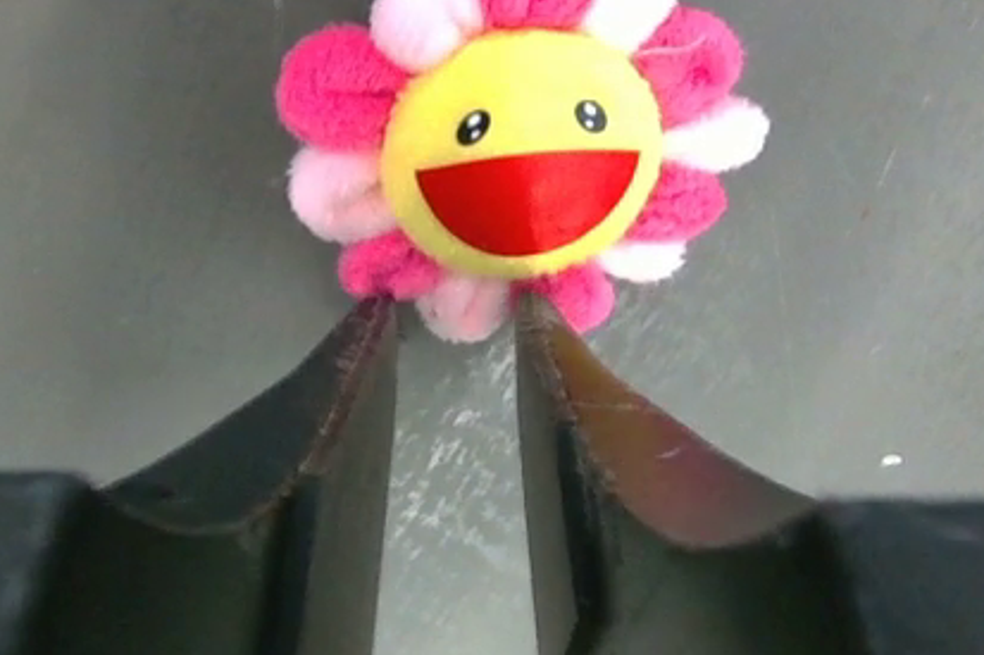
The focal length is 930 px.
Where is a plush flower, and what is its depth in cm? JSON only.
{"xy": [532, 125], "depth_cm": 11.8}
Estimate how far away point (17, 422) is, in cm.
14.4
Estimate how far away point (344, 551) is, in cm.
9.1
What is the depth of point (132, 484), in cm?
7.7
